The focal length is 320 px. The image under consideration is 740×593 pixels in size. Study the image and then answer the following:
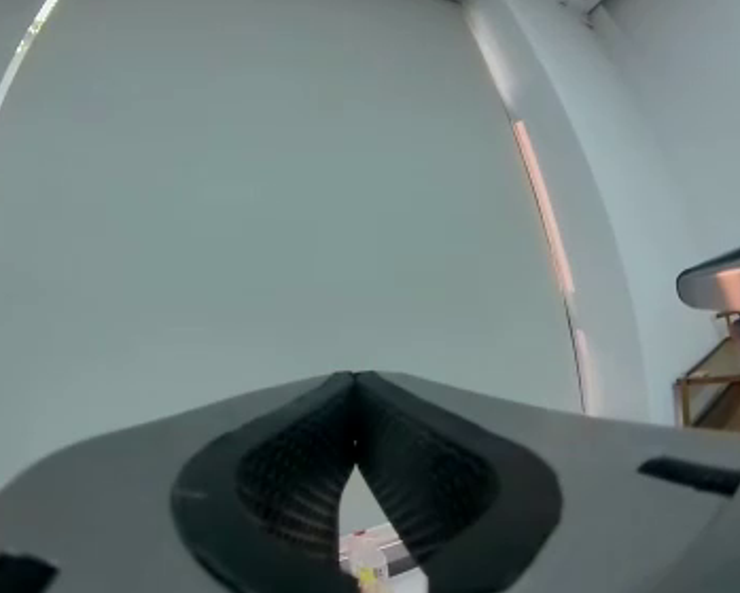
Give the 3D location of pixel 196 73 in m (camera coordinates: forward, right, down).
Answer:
(0.673, -0.491, -0.606)

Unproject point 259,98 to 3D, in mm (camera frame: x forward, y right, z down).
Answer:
(737, -306, -538)

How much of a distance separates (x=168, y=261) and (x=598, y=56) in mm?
2362

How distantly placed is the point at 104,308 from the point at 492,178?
1.17 m

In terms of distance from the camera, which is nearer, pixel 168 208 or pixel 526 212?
pixel 168 208

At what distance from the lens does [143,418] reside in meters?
0.56

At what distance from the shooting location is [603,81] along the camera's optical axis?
48.30 inches

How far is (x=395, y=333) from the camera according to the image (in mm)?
792

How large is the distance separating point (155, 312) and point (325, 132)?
628mm

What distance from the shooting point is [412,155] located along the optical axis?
2.950 ft

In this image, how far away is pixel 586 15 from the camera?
1449 mm

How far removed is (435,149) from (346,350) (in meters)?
0.67

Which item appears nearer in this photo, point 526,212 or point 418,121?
point 418,121

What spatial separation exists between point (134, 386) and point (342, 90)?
3.147 feet

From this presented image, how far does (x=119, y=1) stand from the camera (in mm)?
581

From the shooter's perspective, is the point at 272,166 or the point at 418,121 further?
the point at 418,121

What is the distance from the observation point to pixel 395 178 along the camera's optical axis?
86.1cm

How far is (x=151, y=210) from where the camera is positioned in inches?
23.98

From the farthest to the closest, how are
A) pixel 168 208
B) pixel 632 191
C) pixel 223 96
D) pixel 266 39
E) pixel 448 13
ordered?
pixel 448 13 > pixel 632 191 > pixel 266 39 > pixel 223 96 > pixel 168 208

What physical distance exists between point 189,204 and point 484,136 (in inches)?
39.60

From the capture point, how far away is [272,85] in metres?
0.76

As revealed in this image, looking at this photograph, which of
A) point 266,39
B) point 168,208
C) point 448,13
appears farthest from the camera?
point 448,13

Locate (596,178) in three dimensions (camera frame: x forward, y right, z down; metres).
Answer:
(0.922, 0.780, -0.357)
